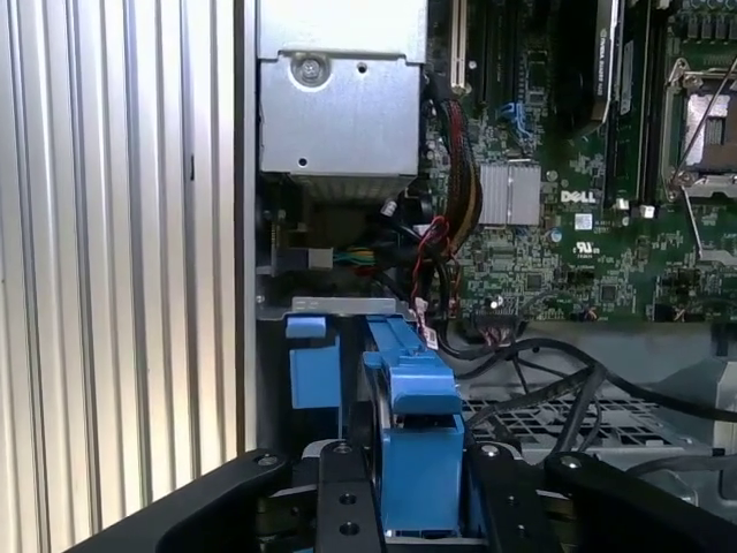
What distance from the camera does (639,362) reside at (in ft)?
1.18

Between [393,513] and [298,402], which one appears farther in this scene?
[298,402]

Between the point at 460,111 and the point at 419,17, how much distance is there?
0.09 meters

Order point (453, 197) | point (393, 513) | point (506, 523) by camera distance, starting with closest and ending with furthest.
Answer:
1. point (506, 523)
2. point (393, 513)
3. point (453, 197)

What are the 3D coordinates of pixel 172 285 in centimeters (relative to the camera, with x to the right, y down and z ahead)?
(-14.7, 0.2, 34.3)

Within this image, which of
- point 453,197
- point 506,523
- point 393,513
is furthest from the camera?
point 453,197

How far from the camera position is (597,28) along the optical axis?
259mm

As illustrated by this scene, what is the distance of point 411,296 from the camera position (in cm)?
28.4

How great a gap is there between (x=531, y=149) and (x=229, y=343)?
267 mm

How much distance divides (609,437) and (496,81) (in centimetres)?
25.0

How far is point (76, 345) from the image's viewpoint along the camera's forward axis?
337 mm

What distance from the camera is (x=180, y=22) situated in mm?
330

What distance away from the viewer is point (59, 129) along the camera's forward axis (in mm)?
328

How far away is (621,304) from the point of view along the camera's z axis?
1.136 ft

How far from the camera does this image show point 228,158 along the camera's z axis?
1.119 ft

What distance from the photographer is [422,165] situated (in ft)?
1.05

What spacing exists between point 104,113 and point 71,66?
3.9cm

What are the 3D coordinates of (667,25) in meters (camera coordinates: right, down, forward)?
(0.213, -0.182, 0.320)

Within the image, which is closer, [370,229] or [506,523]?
[506,523]

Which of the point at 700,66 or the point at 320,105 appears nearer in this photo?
the point at 320,105

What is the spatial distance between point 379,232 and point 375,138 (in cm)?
13.3

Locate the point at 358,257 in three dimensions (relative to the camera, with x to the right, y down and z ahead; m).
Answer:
(-0.005, -0.015, 0.267)

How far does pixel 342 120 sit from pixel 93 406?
0.30 meters
